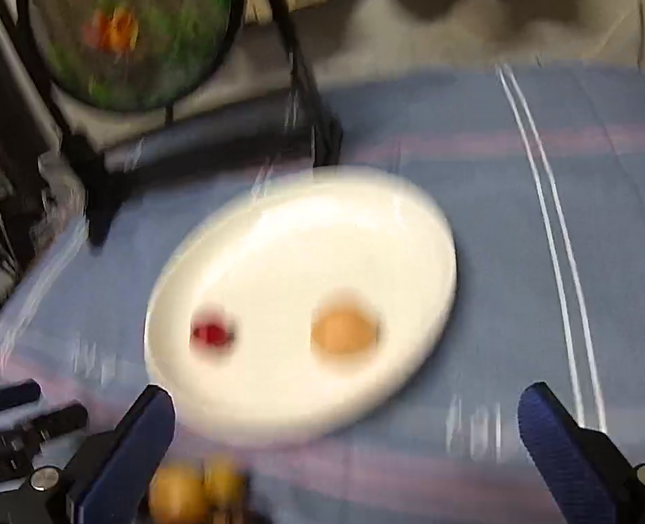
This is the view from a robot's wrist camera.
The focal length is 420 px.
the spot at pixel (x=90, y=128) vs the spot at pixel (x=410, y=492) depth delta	112.2 centimeters
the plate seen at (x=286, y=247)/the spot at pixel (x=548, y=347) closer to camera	the spot at pixel (x=548, y=347)
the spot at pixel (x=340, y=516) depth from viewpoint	21.5 centimeters
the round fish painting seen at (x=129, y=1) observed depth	35.6 centimeters
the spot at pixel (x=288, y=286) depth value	35.4 centimeters
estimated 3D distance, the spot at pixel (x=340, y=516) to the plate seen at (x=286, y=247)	24.0 centimeters
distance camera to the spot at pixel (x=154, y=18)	37.2 centimeters
